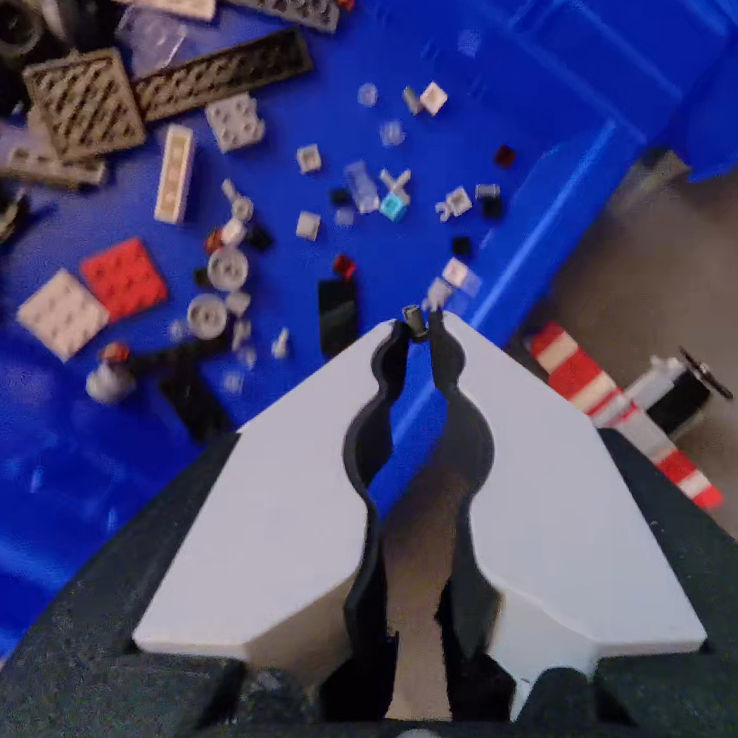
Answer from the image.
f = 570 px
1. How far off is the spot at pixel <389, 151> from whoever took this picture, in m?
about 0.231 meters
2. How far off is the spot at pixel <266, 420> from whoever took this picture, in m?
about 0.101 meters
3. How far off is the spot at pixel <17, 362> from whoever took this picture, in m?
about 0.221 meters
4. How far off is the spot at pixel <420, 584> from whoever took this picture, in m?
about 0.261 meters
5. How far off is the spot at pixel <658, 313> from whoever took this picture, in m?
about 0.248 meters
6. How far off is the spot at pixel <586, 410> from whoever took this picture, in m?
about 0.232 meters
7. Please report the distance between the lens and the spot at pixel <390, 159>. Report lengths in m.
about 0.232 meters
